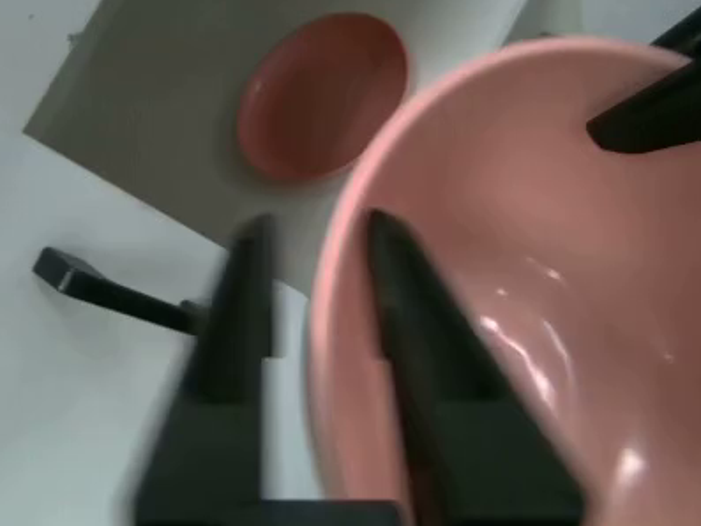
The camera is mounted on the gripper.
is the pink bowl @ column 601, row 329 nearer to camera compared to pixel column 297, row 226
a) No
b) Yes
=> b
What's the z-distance of pixel column 2, row 376 from the camera?
a) 21.4 cm
b) 83.3 cm
c) 10.8 cm
d) 42.2 cm
=> a
What's the depth of pixel column 475, row 281 in this frame?
a) 17.6 cm
b) 35.5 cm
=> a
Of the two, pixel column 595, row 288 and pixel column 82, row 500, which one is farther back?
a) pixel column 595, row 288
b) pixel column 82, row 500
=> b
What's the camera depth reading for pixel column 620, row 348?
a) 26.9 cm
b) 8.0 cm
c) 17.9 cm
d) 11.9 cm
=> c
how far away is pixel column 297, row 226 from the pink bowl @ column 601, row 329
a) 14.9 cm
b) 22.6 cm
c) 34.3 cm
d) 9.8 cm
=> c
